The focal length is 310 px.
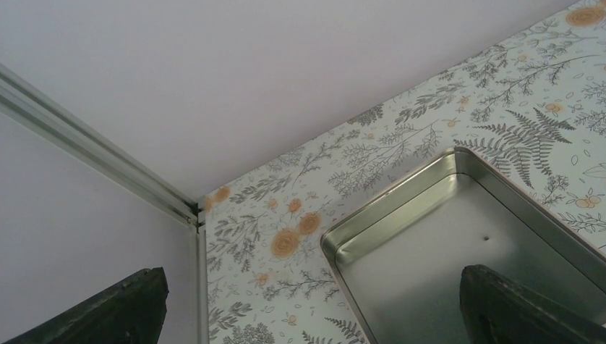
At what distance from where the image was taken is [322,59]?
16.38 inches

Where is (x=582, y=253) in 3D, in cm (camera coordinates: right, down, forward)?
(21.9, 6.4, 24.1)

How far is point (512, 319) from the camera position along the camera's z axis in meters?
0.072

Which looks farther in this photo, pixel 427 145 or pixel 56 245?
pixel 427 145

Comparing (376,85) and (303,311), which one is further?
(376,85)

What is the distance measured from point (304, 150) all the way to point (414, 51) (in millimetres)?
212

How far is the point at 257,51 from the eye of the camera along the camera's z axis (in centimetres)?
38.9

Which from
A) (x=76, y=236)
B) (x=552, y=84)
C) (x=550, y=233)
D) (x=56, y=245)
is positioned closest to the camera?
(x=550, y=233)

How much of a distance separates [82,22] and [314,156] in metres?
0.316

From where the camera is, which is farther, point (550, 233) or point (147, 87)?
point (147, 87)

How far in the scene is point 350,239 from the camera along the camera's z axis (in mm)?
358

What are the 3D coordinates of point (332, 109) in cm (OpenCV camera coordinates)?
(4.5, -9.5, 47.8)

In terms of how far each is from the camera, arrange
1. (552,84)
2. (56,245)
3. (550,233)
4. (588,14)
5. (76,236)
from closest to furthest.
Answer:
(550,233) < (56,245) < (76,236) < (552,84) < (588,14)

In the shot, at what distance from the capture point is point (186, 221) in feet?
1.719

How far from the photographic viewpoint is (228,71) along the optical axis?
0.398 m

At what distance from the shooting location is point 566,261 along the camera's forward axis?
0.871 ft

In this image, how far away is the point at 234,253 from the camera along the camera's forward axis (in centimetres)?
43.0

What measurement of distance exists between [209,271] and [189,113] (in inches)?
8.58

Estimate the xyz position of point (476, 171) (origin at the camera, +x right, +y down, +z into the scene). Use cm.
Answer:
(17.7, -0.1, 31.7)

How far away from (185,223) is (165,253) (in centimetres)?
7.6

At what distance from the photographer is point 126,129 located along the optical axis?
1.383ft

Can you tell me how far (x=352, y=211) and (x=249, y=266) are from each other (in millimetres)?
165

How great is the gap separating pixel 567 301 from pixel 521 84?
10.24 inches
